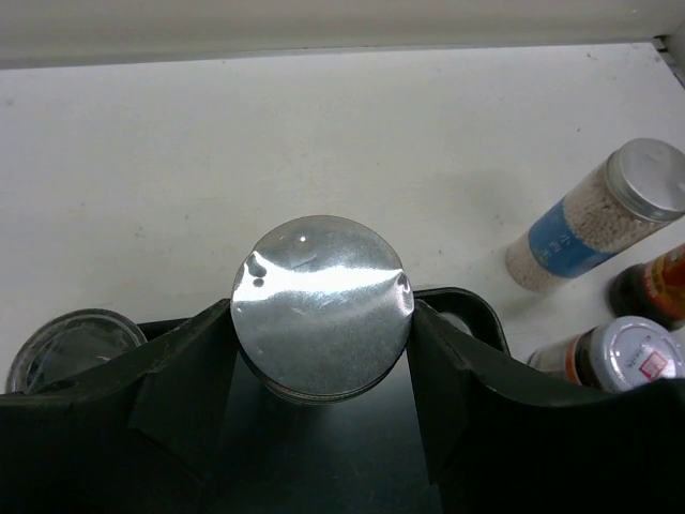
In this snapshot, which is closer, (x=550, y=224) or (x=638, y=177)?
(x=638, y=177)

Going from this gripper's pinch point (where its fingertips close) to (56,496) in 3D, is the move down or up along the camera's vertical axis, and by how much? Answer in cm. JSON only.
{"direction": "down", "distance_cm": 1.7}

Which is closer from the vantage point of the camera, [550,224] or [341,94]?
[550,224]

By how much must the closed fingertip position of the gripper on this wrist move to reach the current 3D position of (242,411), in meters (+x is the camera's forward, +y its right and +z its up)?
(0.166, -0.065, -0.096)

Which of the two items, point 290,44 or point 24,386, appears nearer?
point 24,386

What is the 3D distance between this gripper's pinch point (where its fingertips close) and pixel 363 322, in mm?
26

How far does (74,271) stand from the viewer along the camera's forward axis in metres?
0.344

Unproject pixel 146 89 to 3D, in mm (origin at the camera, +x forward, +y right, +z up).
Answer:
(431, -197, 181)

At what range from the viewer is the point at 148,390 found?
8.0cm

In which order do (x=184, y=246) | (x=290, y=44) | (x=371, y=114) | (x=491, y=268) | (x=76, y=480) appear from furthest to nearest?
(x=290, y=44), (x=371, y=114), (x=491, y=268), (x=184, y=246), (x=76, y=480)

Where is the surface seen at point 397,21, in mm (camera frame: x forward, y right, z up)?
(495, 75, 288)

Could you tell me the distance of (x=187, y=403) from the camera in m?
0.100

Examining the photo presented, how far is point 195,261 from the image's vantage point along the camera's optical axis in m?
0.360

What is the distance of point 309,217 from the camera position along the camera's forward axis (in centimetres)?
13.6

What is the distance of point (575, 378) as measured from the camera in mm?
291

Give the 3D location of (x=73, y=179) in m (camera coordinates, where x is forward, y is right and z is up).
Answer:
(0.379, -0.239, 0.077)

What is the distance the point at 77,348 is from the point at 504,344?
296 mm

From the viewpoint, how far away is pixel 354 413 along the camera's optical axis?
324 millimetres

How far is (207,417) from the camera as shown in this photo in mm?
114

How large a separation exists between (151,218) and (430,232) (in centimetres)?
25.8

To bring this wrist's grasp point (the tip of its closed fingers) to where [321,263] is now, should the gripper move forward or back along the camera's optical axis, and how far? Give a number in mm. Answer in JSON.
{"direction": "back", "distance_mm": 19}

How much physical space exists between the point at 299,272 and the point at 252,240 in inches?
9.99

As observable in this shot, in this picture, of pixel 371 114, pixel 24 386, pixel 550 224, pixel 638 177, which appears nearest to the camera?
pixel 24 386

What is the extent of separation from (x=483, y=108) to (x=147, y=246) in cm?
39.0

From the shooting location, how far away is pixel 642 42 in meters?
0.576

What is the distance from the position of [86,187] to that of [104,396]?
374 mm
